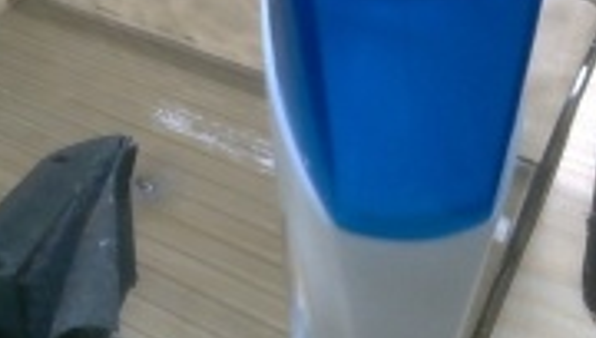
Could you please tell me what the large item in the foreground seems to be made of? It seems to be made of smooth plastic.
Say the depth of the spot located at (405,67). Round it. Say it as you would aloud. three inches
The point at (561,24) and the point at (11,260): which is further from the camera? the point at (561,24)
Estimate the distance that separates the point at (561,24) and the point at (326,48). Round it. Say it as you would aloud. seven inches
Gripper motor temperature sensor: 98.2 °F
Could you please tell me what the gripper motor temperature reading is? 98.2 °F
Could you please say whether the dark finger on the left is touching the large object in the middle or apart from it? Apart from it
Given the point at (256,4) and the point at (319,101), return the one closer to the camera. the point at (319,101)
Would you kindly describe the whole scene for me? A large, blurry blue and pale grey object fills much of the view, standing out against a brownish surface with fine parallel lines. A dark, angular piece that looks like a gripper finger is at the lower left, and part of another dark shape shows at the right edge. There is also a patchy whitish mark on the brownish surface.
